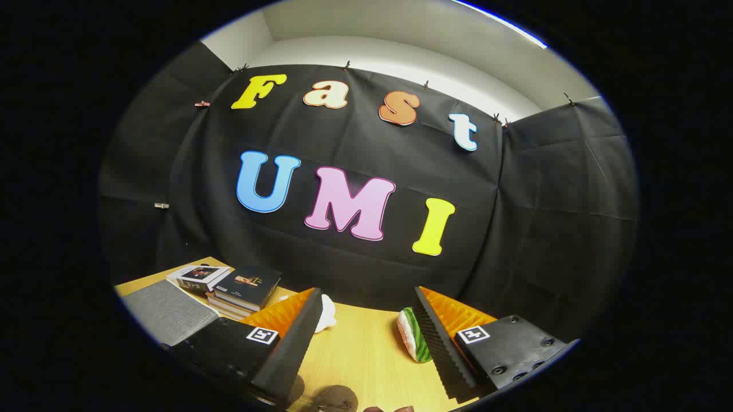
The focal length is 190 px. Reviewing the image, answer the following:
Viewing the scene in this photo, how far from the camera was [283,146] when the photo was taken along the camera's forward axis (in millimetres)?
758

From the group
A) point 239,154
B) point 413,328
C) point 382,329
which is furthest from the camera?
point 239,154

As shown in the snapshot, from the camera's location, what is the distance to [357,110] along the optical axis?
792 millimetres

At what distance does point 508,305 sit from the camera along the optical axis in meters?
0.639

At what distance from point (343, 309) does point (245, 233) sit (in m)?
0.598

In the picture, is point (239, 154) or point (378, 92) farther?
point (378, 92)

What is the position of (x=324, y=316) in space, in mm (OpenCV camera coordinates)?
(-145, 361, 479)

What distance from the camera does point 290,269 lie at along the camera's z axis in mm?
786

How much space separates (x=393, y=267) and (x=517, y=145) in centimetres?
112.3

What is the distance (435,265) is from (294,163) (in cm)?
89.1

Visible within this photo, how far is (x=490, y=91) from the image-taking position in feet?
3.090

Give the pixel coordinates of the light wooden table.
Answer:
(366, 355)

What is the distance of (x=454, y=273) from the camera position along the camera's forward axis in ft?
3.007

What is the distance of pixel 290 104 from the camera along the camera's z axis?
0.740 metres

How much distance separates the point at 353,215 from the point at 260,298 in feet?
1.784

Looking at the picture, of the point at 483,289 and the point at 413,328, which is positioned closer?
the point at 413,328

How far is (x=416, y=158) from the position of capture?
2.776 feet

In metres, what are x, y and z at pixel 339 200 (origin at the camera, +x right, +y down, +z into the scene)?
(-0.144, -0.065, 0.814)

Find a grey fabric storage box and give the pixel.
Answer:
(166, 312)
